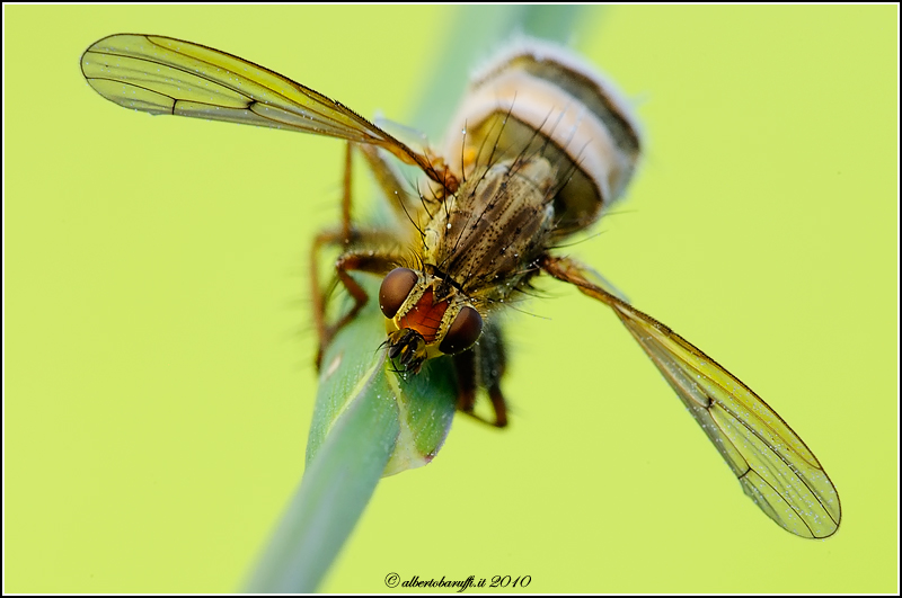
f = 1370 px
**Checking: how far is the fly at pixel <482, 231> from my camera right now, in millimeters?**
About 26 mm from the camera.

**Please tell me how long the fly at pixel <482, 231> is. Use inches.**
About 0.6 in, I think.

